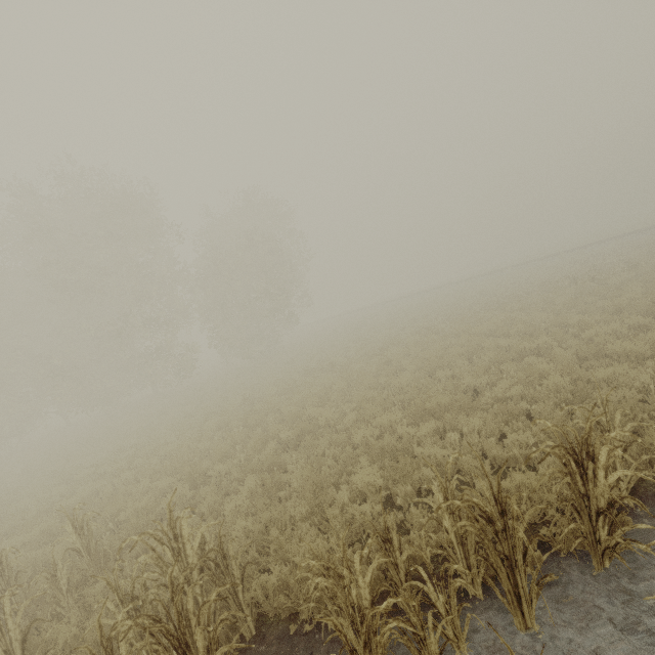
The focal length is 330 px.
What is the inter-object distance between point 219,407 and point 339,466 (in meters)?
11.7

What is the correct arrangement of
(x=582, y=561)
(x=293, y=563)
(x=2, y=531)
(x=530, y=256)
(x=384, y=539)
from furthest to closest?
(x=530, y=256) → (x=2, y=531) → (x=293, y=563) → (x=582, y=561) → (x=384, y=539)

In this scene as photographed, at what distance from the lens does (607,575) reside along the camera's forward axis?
12.0ft

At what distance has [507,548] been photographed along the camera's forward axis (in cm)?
326

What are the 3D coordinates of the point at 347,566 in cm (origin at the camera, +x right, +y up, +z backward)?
(20, -237, -325)

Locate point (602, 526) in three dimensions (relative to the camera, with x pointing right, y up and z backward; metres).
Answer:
(3.00, -2.18, -3.58)

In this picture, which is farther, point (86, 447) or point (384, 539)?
point (86, 447)

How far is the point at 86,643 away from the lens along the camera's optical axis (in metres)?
4.24

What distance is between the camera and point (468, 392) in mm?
9266

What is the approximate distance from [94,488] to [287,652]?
9.58m

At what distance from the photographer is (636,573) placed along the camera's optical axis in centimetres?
361

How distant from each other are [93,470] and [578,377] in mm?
15854

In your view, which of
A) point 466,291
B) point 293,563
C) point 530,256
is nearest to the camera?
point 293,563

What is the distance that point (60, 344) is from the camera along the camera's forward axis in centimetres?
2525

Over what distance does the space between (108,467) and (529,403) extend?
14.0 metres

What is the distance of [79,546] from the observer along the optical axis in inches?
239

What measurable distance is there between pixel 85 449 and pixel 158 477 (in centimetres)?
1031

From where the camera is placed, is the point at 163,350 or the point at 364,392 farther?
the point at 163,350

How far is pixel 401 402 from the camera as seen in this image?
991cm

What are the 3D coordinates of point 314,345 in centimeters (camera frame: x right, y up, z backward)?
(-109, -153, -2798)

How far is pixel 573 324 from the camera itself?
11.3m

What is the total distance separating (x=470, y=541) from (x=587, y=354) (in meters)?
7.41

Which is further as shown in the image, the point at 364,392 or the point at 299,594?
the point at 364,392
